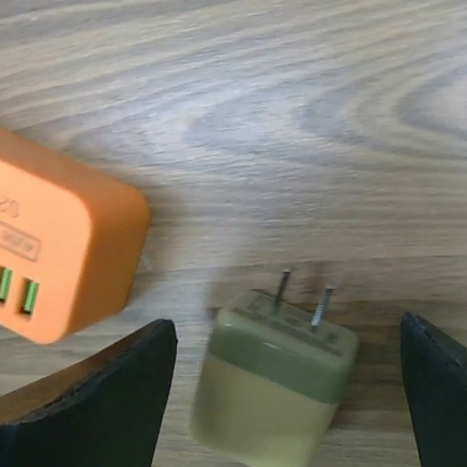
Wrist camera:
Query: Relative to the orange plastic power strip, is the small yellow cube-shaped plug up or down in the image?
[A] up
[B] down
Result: B
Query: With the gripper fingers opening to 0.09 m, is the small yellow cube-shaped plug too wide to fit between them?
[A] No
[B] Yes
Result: A
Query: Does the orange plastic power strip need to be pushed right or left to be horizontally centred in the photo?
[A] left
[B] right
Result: B
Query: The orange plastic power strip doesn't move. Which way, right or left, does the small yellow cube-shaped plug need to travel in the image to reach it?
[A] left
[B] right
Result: A
